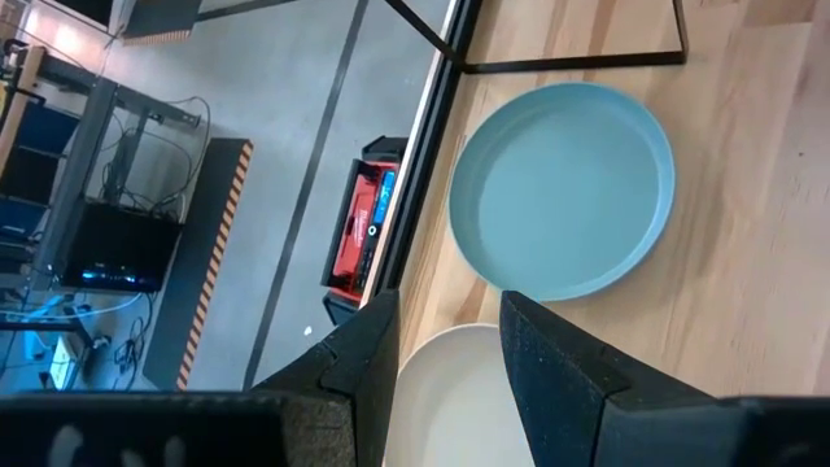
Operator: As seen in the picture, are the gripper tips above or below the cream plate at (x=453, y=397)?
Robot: above
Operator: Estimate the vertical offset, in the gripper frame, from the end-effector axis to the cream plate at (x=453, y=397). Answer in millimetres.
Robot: 211 millimetres down
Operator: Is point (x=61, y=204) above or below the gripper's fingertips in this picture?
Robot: above
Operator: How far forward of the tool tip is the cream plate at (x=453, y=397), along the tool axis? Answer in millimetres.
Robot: 211 millimetres
